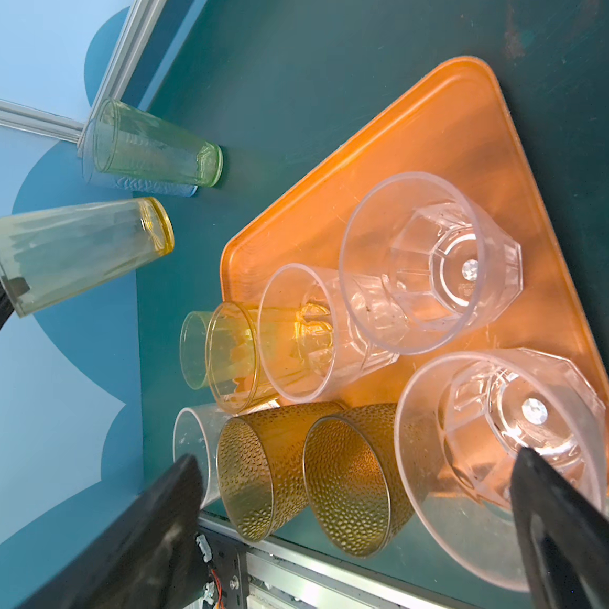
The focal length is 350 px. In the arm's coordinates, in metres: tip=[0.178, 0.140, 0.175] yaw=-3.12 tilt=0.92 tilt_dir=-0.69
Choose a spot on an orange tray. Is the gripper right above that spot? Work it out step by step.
Orange tray: pixel (444, 131)
Where the gripper would land: (538, 374)
Offset right in the picture: about -0.057 m
Offset up in the picture: about 0.158 m
Picture right, in the arm's axes = (cos(yaw), sin(yaw)) = (cos(-3.12), sin(-3.12)) = (-1.000, -0.022)
Picture up, in the arm's axes = (-sin(yaw), cos(yaw)) = (0.022, -1.000)
Move = offset right * picture right + offset up * picture up = -0.057 * (-1.000, -0.022) + 0.158 * (0.022, -1.000) = (0.060, -0.157) m
Goal = tip + move = (0.178, 0.140) + (0.060, -0.157) = (0.238, -0.017) m
Distance to move = sqrt(0.060^2 + (-0.157)^2) = 0.168 m
Lined up (within 0.02 m)? 0.168 >= 0.02, so no
